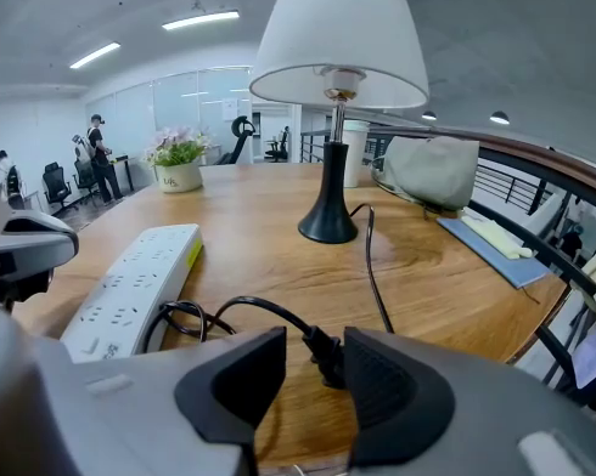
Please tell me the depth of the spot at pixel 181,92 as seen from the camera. 111.0 in
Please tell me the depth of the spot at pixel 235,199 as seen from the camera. 16.3 in
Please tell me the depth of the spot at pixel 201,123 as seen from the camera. 126.2 in
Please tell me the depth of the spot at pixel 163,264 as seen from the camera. 6.5 in
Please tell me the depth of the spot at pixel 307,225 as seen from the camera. 11.0 in
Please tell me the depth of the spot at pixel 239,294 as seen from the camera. 6.9 in
